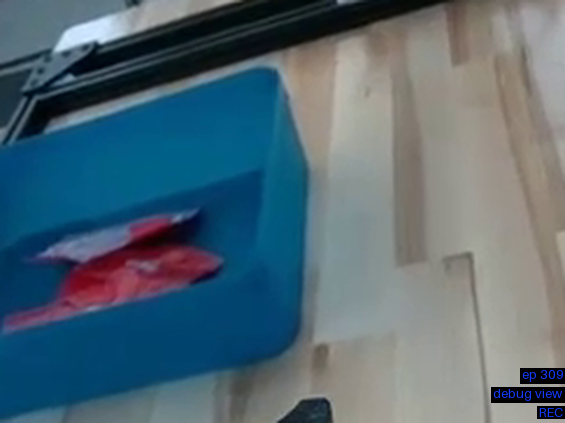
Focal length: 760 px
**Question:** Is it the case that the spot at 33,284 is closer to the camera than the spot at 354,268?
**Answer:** nope

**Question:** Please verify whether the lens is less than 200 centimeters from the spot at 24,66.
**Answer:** nope

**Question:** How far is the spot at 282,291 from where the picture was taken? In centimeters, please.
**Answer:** It's roughly 37.7 centimeters from the lens.

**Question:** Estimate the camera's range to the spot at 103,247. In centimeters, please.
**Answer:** The spot at 103,247 sits about 48.7 centimeters away.

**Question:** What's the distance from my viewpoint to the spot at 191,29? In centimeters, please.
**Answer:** About 69.8 centimeters.

